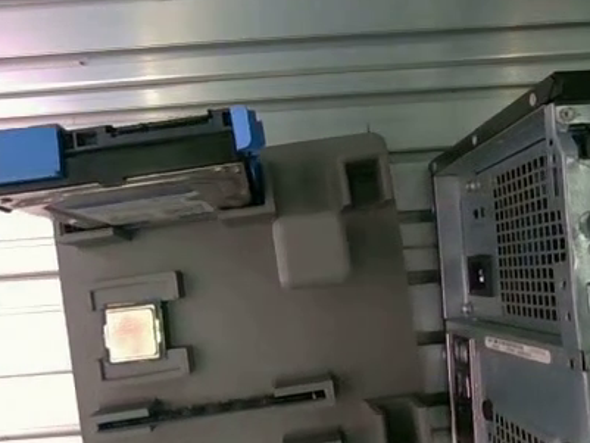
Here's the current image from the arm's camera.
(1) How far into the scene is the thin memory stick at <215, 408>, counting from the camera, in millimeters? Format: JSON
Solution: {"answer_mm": 351}
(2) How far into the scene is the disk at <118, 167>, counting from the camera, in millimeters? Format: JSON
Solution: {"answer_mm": 223}
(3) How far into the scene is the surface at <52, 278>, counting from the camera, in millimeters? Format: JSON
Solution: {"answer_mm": 370}
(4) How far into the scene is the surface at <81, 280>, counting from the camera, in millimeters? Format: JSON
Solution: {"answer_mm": 362}
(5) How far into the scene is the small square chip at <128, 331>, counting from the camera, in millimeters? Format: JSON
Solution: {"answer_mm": 348}
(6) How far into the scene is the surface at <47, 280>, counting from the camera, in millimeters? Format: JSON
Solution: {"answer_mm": 370}
